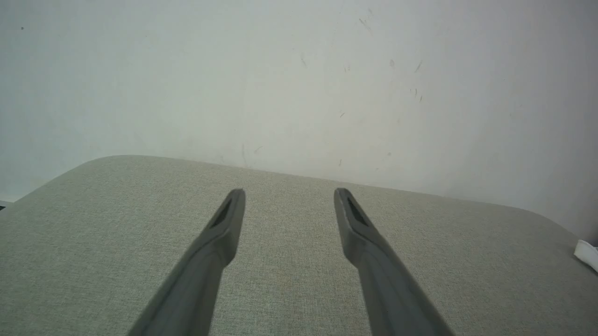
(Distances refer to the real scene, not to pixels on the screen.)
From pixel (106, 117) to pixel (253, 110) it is 386 mm.
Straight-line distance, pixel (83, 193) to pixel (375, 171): 621 mm.
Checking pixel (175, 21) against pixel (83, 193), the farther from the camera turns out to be pixel (175, 21).
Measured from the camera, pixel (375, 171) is 640 mm away.
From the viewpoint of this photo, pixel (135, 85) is 541 mm away.
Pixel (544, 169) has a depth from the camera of 628 mm.
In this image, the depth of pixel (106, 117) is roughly 580 mm.
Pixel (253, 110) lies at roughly 567 mm from the camera.
